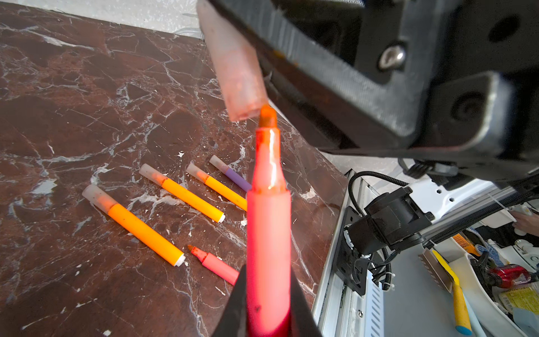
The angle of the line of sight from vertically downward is 54 deg.
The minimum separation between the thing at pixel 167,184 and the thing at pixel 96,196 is 2.0 in.
